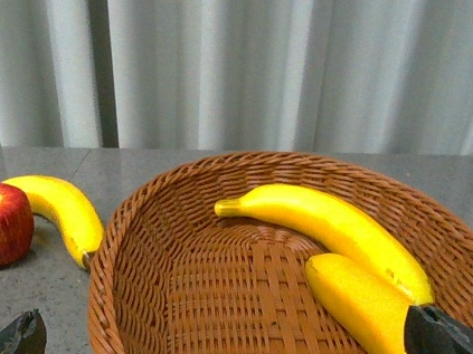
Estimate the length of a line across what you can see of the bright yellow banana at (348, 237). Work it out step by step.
Physical span ≈ 15.6 cm
Edges: (247, 193), (423, 270)
Apparent span = √((423 − 247)² + (270 − 193)²) = 192 px
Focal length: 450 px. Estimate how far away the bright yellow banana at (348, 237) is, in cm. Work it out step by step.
Distance from the camera = focal length × physical span / apparent span = 450 × 15.6 / 192 = 36.6 cm
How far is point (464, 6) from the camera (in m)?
0.556
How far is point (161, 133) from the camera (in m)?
0.661
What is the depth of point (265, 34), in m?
0.586
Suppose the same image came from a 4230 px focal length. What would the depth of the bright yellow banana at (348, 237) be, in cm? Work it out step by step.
Distance from the camera = focal length × physical span / apparent span = 4230 × 15.6 / 192 = 343.7 cm
